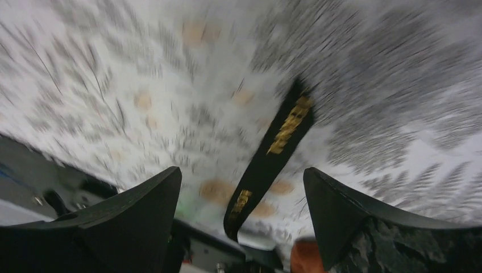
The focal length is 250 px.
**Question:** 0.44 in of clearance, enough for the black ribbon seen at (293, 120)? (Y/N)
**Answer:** N

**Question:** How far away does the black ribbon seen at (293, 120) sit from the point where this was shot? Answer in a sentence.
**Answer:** The black ribbon seen at (293, 120) is at a depth of 16.3 cm.

